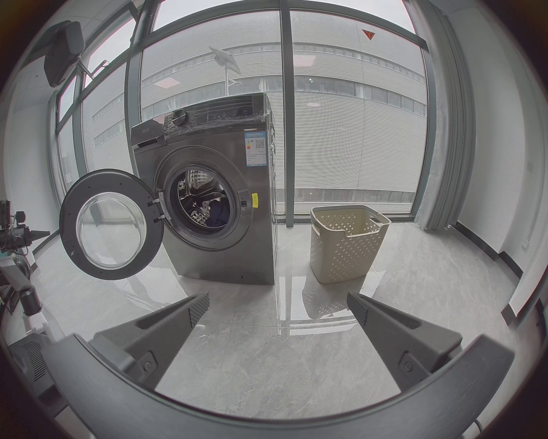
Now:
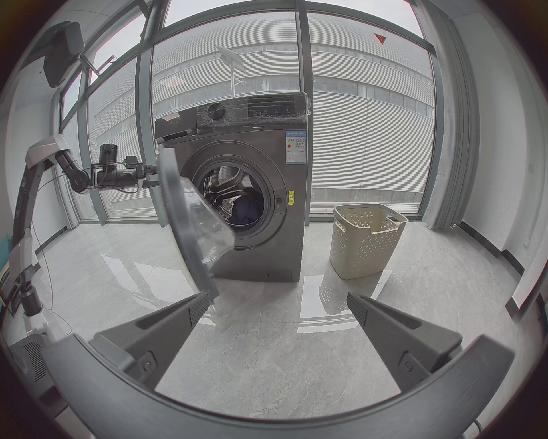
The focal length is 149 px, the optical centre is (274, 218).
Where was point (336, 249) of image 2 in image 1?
[314, 252]
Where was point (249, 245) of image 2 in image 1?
[220, 247]
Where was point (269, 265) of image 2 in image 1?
[242, 267]
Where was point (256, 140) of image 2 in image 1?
[217, 144]
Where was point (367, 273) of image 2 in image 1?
[347, 277]
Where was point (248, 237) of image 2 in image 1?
[218, 240]
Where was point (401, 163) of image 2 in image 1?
[391, 161]
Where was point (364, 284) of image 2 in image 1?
[344, 289]
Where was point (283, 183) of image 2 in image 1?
[246, 186]
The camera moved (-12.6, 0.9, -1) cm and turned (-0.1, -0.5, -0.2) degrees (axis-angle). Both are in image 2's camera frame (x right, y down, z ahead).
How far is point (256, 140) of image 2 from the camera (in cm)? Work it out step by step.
Same point in image 1: (217, 144)
Lens distortion: too large to triangulate
Depth ≈ 46.1 cm
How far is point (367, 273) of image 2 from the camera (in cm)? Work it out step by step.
Same point in image 1: (347, 277)
Lens distortion: too large to triangulate
Depth ≈ 74.2 cm
